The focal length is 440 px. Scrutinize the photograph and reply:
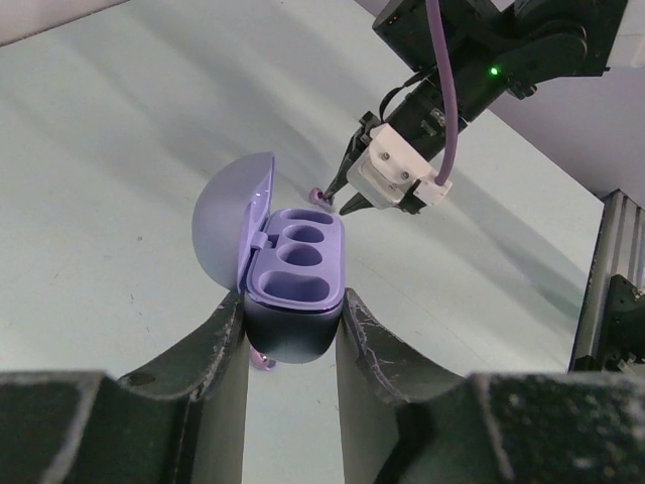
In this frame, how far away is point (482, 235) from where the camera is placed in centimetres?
58.5

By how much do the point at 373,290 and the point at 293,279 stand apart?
0.360 metres

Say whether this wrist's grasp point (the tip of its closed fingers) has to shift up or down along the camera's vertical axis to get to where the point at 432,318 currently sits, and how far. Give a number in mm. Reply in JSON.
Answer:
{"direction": "down", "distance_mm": 65}

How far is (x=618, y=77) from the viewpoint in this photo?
684mm

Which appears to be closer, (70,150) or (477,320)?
(70,150)

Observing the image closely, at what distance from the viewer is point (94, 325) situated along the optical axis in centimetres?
33.8

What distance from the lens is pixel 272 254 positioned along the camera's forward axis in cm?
12.1

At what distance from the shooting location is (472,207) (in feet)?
1.983

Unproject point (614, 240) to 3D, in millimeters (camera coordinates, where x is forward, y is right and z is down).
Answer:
(703, 461, -2)

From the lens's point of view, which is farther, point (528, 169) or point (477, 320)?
point (528, 169)

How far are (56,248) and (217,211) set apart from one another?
311 millimetres

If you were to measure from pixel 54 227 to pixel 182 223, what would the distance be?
0.109 metres

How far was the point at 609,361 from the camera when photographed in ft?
1.808

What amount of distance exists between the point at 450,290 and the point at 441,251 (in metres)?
0.052

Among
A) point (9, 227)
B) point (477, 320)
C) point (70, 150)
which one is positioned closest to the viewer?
point (9, 227)

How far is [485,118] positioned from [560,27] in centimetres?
43.7

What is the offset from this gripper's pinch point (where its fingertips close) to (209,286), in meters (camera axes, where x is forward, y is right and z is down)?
(0.244, -0.096, 0.022)

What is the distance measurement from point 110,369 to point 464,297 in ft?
1.256

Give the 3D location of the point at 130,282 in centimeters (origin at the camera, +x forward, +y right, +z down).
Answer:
(36.6, -16.6, 3.5)

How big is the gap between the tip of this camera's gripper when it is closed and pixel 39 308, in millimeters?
280

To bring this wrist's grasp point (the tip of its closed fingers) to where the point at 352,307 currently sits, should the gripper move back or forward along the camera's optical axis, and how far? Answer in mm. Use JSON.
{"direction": "back", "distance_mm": 33}

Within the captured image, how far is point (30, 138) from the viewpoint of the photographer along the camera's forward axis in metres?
0.391

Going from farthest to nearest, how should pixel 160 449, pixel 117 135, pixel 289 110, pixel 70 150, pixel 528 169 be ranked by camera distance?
pixel 528 169, pixel 289 110, pixel 117 135, pixel 70 150, pixel 160 449

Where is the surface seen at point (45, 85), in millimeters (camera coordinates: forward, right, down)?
(424, -281, -159)

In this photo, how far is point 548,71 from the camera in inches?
12.99

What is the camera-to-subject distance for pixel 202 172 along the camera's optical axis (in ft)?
1.477

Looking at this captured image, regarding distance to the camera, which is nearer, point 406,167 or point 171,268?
point 406,167
